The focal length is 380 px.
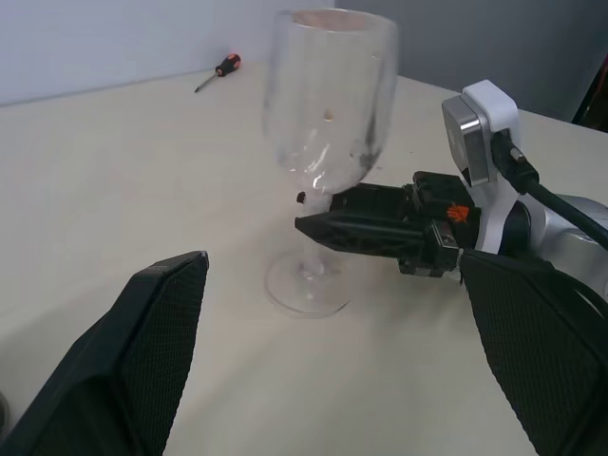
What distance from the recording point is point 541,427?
0.071 metres

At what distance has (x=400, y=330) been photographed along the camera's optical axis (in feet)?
0.847

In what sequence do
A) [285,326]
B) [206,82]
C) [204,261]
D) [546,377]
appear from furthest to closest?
1. [206,82]
2. [285,326]
3. [204,261]
4. [546,377]

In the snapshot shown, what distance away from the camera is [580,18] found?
0.838m

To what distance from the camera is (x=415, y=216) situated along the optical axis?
0.735ft

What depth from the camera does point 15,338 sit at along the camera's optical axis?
0.233 metres

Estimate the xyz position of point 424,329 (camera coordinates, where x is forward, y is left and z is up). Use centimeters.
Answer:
(25.9, -8.4, -6.9)

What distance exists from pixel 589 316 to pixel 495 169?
0.149m

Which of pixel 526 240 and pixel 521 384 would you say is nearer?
pixel 521 384

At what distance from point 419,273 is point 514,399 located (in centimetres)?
14.9

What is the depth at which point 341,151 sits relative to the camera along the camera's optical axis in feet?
0.637

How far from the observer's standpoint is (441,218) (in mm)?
215

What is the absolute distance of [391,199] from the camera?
0.801 feet

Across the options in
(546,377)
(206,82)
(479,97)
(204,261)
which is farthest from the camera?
(206,82)

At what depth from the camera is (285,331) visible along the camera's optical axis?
25.4 cm

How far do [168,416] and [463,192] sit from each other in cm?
21.1

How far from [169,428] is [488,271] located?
0.259ft

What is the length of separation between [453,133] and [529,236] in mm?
72

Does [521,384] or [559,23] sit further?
[559,23]

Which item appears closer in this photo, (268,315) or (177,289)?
(177,289)

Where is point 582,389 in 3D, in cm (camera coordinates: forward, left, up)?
(6.1, -4.6, -2.6)

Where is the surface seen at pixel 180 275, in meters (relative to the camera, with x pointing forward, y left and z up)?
(0.081, 0.027, -0.010)

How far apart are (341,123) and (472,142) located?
6.6cm
